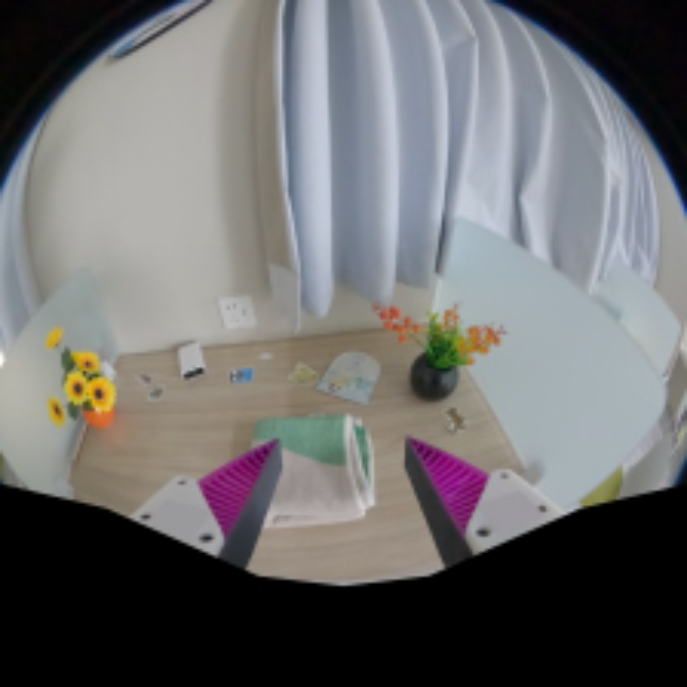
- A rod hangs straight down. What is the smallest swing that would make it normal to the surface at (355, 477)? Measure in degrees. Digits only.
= 2
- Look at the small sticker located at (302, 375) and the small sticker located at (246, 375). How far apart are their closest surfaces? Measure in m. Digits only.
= 0.082
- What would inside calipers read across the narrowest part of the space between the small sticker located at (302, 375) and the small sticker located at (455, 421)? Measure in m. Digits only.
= 0.281
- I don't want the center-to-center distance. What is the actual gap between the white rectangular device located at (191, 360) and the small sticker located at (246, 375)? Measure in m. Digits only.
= 0.065
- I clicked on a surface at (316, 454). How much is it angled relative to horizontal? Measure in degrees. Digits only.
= 40
